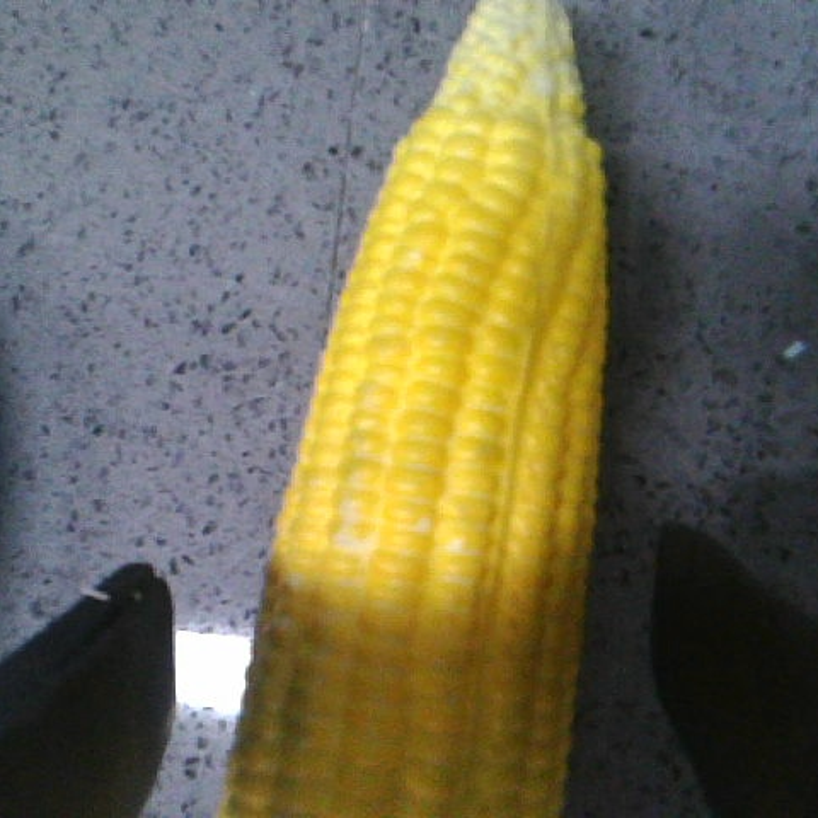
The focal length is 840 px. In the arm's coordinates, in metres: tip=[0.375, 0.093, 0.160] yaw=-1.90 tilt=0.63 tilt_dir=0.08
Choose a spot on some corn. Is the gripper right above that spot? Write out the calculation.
Corn: pixel (413, 672)
Where the gripper would land: (423, 619)
Error right in the picture ≈ 0.001 m
Error up in the picture ≈ -0.006 m
Picture right, in the arm's axes = (cos(yaw), sin(yaw)) = (cos(-1.90), sin(-1.90)) = (-0.323, -0.946)
Picture up, in the arm's axes = (-sin(yaw), cos(yaw)) = (0.946, -0.323)
Move = error right × picture right + error up × picture up = 0.001 × (-0.323, -0.946) + (-0.006) × (0.946, -0.323) = (-0.006, 0.001) m
New position = tip + move = (0.375, 0.093) + (-0.006, 0.001) = (0.369, 0.094) m
Length of the move = √((-0.006)² + 0.001²) = 0.006 m
Lined up (within 0.02 m)? 0.006 < 0.02, so yes
